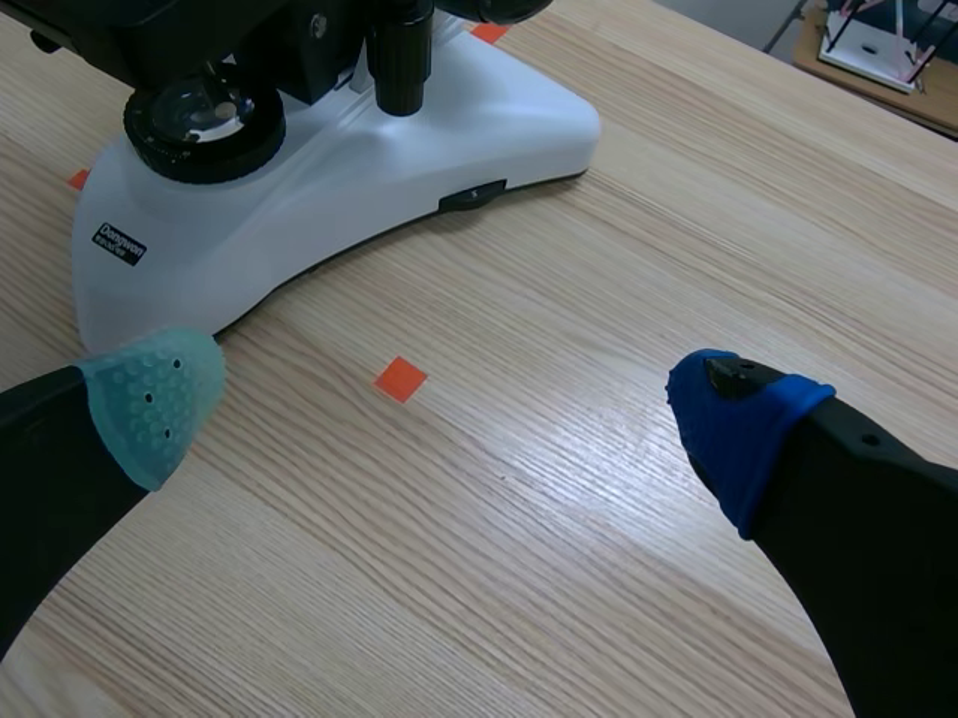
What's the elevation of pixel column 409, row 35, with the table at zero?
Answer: around 121mm
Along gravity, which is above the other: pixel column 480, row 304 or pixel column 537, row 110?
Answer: pixel column 537, row 110
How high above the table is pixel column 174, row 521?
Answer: around 0mm
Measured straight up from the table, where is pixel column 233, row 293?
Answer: around 35mm
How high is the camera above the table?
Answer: around 271mm
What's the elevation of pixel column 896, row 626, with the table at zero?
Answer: around 202mm
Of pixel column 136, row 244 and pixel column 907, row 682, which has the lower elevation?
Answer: pixel column 136, row 244
